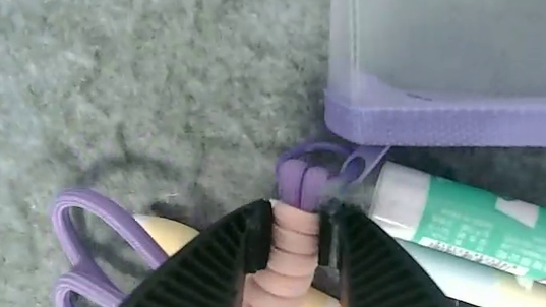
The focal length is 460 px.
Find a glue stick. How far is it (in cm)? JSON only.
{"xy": [534, 243], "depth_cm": 12.5}
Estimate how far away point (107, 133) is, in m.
0.16
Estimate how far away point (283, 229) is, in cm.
12.4
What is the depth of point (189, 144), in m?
0.16
